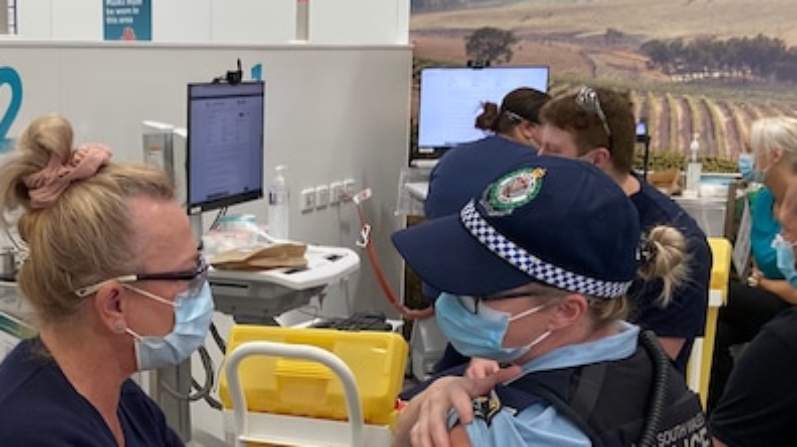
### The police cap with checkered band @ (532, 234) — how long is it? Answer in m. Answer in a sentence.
The maximum extent of the police cap with checkered band @ (532, 234) is roughly 0.27 metres.

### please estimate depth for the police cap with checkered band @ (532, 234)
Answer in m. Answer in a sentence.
Measured from the camera, the police cap with checkered band @ (532, 234) is 1.92 metres away.

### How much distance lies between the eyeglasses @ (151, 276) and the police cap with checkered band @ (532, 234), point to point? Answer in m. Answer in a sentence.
The vector from the eyeglasses @ (151, 276) to the police cap with checkered band @ (532, 234) has a length of 0.43 metres.

